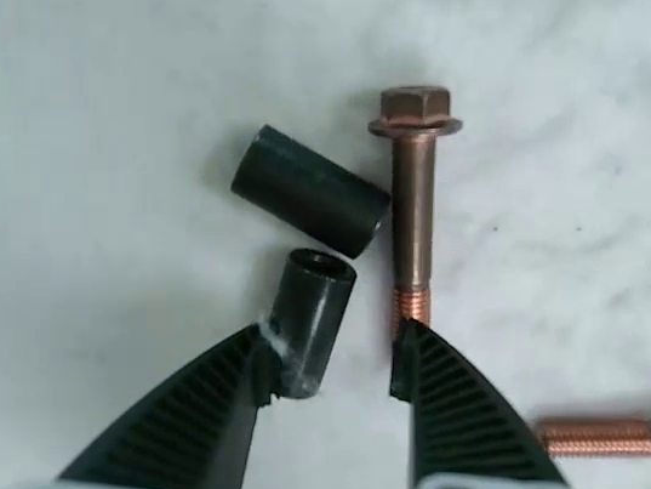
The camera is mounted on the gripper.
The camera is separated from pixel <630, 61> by 132 mm.
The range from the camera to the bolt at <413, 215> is 134 mm.
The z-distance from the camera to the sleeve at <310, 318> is 134 mm.
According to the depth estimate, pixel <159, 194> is 145 mm from the camera.
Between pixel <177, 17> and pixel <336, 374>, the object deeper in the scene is pixel <336, 374>.
